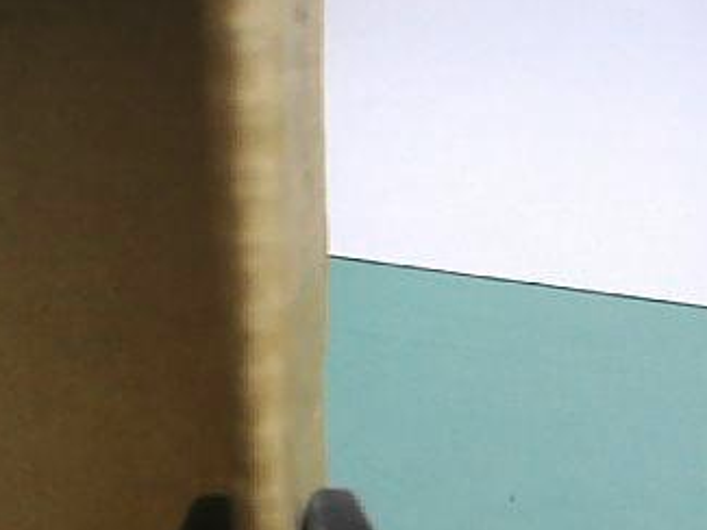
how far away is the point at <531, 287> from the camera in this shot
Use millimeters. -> 622 mm
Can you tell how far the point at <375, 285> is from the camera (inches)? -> 24.2 in
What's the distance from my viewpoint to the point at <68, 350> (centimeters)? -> 17.1 cm
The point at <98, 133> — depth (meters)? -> 0.165 m
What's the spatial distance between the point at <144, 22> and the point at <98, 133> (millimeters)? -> 18 mm
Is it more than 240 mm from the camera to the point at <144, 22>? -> no
